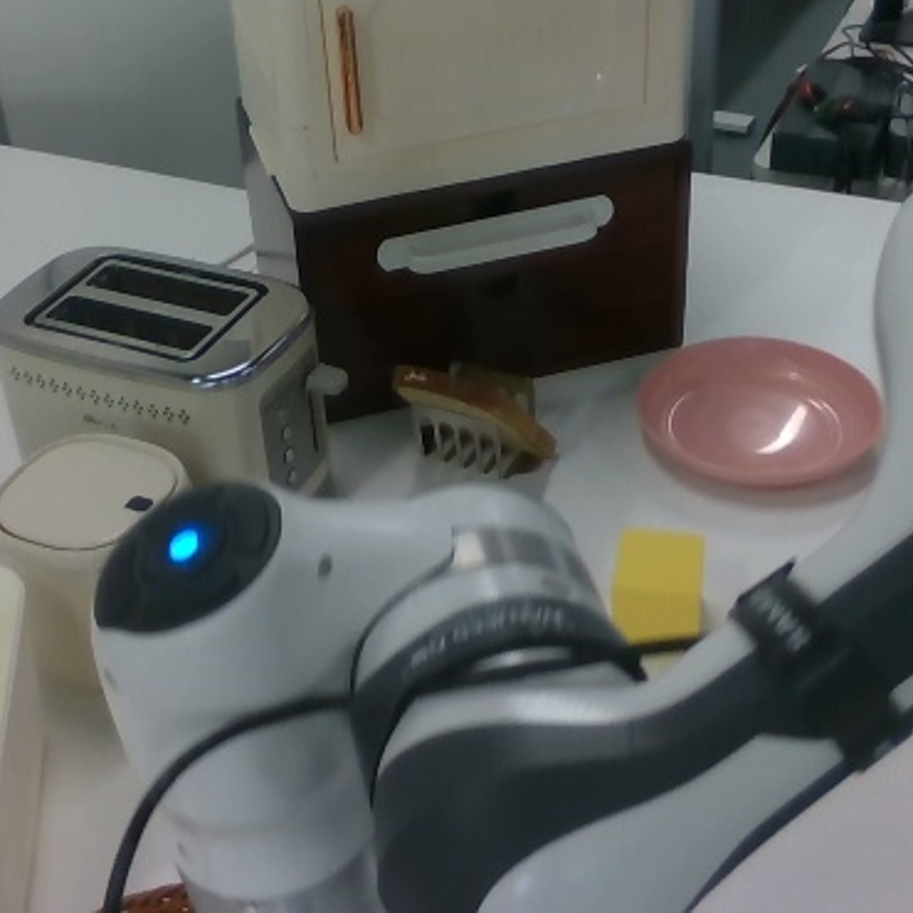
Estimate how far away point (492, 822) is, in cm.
42.6
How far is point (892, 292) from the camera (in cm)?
48.3
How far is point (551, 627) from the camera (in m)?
0.479
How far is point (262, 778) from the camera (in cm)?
49.8
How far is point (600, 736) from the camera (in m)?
0.435
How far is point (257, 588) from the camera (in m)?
0.476
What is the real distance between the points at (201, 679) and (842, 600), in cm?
19.6
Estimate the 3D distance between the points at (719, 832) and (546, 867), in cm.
5.4
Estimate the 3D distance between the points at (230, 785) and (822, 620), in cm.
20.0
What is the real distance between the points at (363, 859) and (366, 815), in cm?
1.6
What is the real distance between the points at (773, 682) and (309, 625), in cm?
14.9
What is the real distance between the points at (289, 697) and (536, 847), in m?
0.102
